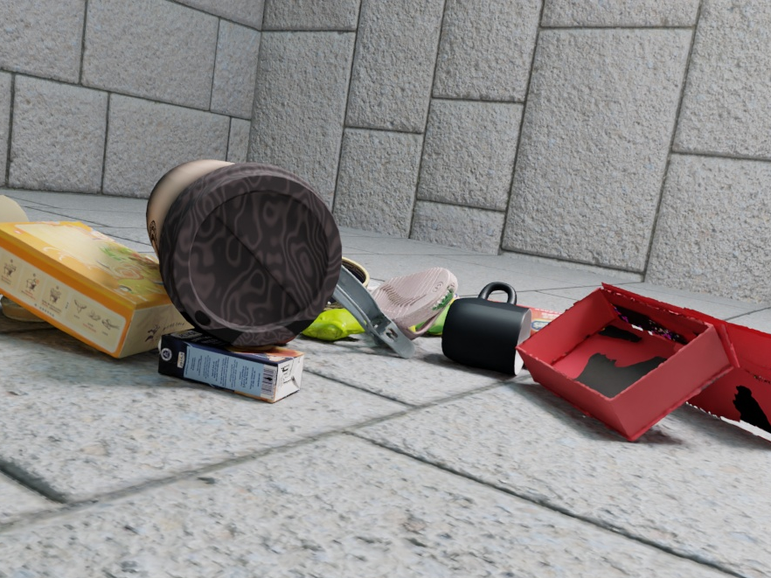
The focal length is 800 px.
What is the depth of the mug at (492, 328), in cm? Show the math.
Edges: (495, 281), (496, 372)
Actual span: about 11.4 cm
Span in the image = sqrt((496 - 495)^2 + (372 - 281)^2) = 91 px
Distance from the camera = focal length * actual span / span in the image = 800 * 11.4 / 91 = 100.2 cm
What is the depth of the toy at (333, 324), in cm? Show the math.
Edges: (301, 333), (355, 318)
Actual span: about 7.4 cm
Span in the image = sqrt((355 - 301)^2 + (333 - 318)^2) = 56 px
Distance from the camera = focal length * actual span / span in the image = 800 * 7.4 / 56 = 105.7 cm
